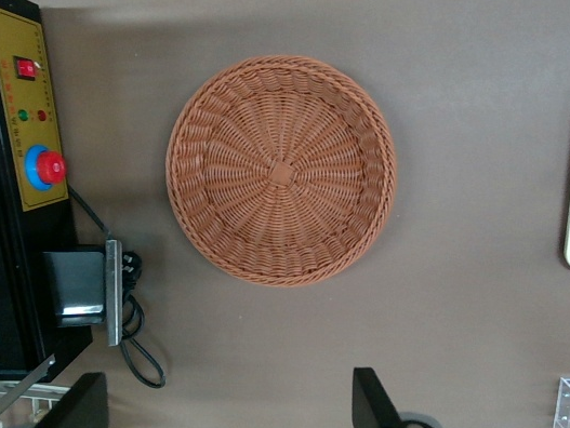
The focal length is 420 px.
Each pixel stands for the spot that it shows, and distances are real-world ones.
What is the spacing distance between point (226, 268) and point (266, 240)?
0.070 meters

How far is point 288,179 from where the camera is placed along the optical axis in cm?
57.7

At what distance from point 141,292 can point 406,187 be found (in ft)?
1.404

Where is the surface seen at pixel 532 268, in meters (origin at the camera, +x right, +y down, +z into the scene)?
(0.358, 0.079, 0.595)

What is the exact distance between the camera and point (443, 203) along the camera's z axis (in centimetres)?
58.5

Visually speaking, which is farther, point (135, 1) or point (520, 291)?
point (520, 291)

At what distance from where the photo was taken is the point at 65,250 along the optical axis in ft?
1.870

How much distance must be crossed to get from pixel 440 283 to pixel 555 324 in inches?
7.31

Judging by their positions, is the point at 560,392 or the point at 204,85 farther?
the point at 560,392

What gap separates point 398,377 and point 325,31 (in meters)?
0.520

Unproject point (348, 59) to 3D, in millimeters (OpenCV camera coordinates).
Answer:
(83, -201, 554)

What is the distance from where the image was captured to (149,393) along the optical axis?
0.689 m

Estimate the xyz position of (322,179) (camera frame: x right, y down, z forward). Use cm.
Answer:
(5.2, -4.6, 57.4)

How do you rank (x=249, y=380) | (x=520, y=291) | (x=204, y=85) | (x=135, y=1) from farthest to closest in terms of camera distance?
(x=249, y=380)
(x=520, y=291)
(x=135, y=1)
(x=204, y=85)

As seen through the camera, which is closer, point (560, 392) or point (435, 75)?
point (435, 75)

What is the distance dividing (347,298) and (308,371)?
0.455ft

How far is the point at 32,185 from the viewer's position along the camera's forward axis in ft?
1.723

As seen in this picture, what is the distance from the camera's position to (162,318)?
0.657m

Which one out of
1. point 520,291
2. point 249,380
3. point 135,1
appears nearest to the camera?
point 135,1

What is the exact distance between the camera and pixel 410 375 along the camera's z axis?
2.119ft

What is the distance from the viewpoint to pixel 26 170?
1.689 ft

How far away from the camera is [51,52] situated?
0.581 meters

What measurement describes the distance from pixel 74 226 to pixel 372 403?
619 mm
